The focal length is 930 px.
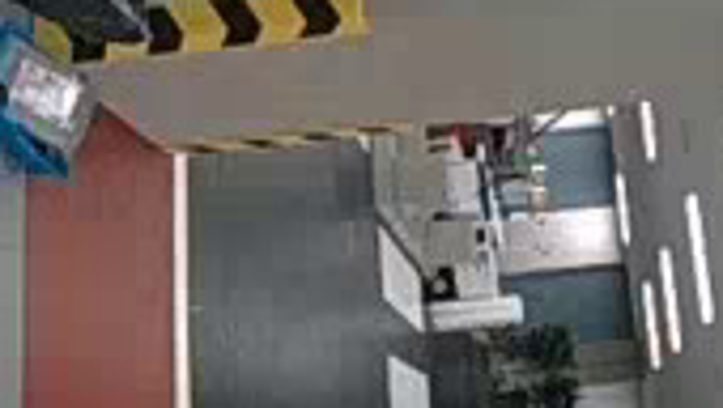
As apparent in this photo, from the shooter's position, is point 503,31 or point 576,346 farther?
point 576,346

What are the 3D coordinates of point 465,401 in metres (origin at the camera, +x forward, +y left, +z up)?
(10.829, -1.251, -2.354)

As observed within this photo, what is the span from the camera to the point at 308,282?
4.764 meters

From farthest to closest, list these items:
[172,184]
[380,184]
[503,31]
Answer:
[380,184] > [172,184] > [503,31]

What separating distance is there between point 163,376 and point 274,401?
1.089 m

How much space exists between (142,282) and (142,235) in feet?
0.474

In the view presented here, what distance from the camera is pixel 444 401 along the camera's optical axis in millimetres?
9059

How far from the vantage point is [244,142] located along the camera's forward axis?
9.738 feet

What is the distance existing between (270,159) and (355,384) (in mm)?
1742

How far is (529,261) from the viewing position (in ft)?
43.253

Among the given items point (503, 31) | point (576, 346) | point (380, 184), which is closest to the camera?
point (503, 31)

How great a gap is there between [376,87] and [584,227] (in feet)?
35.538

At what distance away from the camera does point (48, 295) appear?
93.21 inches

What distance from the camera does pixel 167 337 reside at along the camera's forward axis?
302.8 cm

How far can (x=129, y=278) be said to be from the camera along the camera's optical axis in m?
2.809

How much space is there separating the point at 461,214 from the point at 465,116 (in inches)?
228.96

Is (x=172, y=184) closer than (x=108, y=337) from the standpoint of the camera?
No

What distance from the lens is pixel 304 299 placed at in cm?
467.0

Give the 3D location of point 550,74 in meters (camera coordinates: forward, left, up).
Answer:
(2.564, -0.534, 0.363)

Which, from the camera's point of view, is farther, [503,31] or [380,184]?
[380,184]

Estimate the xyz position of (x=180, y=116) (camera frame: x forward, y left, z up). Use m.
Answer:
(2.751, 0.499, 0.243)

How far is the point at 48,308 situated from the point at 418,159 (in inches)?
201.87

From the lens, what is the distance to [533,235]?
13.110m
